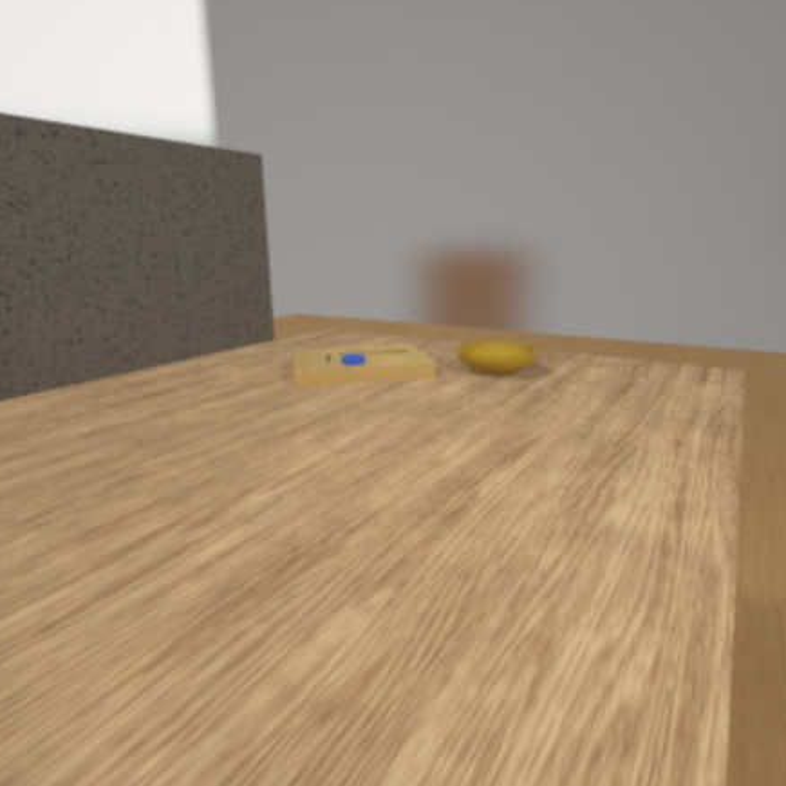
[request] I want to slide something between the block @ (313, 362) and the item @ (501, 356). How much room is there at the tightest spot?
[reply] 4.2 centimeters
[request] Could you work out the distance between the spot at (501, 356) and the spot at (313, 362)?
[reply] 27.5 centimeters
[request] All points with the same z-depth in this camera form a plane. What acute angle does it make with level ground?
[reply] 74°
